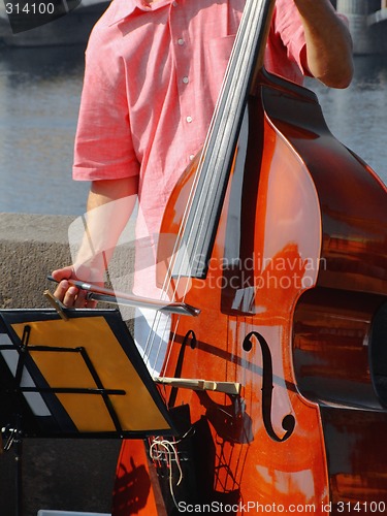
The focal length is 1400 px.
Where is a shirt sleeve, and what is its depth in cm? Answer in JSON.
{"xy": [103, 117], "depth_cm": 274.0}
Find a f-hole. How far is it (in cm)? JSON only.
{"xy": [268, 388], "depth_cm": 240.8}
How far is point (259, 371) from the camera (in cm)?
242.3
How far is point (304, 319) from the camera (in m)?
2.416
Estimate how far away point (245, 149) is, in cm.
247.4
